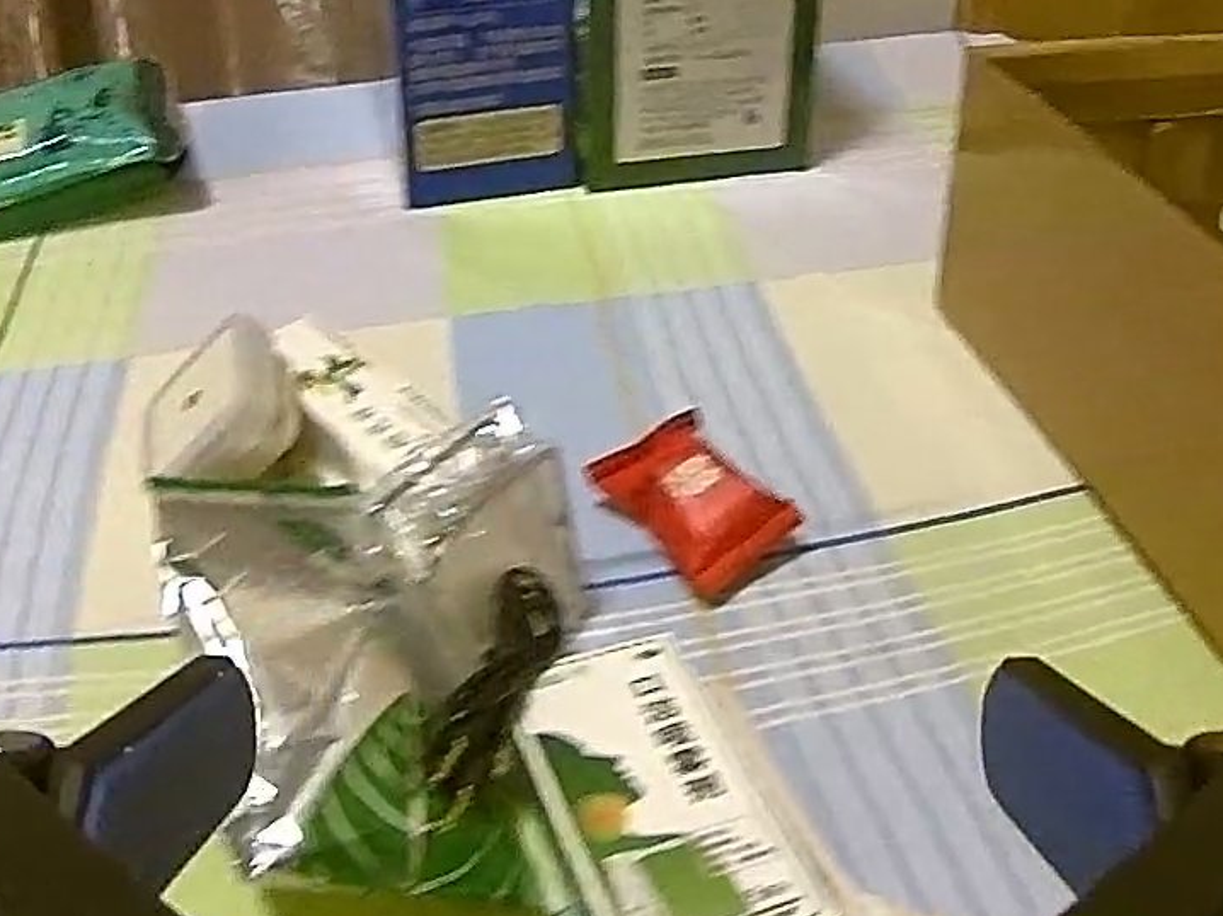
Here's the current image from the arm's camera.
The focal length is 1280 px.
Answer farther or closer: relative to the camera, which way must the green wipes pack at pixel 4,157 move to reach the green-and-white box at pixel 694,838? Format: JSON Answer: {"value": "closer"}
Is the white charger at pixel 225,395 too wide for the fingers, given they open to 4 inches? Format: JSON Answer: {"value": false}
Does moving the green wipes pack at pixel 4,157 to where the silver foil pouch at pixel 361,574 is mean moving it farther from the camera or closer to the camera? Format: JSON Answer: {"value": "closer"}
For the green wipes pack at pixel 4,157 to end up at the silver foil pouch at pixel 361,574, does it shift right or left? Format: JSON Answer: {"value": "right"}
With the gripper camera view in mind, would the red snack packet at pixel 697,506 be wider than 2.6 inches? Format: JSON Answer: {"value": false}
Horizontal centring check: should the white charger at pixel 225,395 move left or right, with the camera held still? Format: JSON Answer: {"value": "right"}
